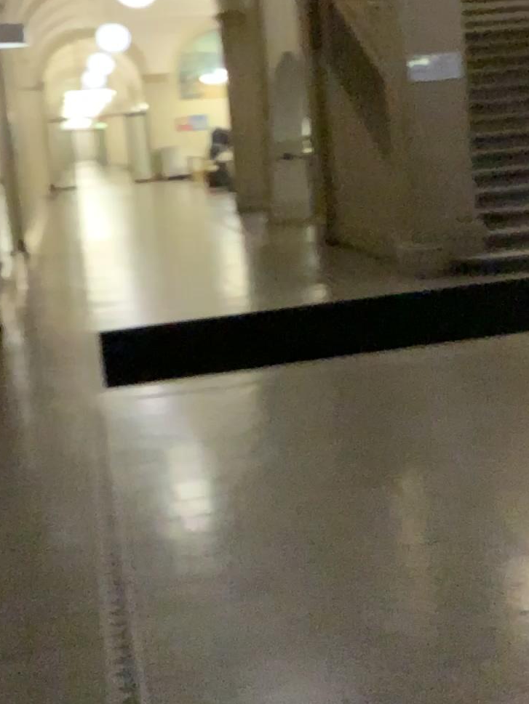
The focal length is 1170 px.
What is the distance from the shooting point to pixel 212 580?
3637mm

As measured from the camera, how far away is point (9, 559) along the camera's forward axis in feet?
13.1

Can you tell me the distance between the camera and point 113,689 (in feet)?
9.87

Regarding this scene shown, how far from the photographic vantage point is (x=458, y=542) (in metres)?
3.77

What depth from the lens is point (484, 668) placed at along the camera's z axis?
2918 millimetres

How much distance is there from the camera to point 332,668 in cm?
300

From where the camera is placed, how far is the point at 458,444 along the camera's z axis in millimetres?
4951
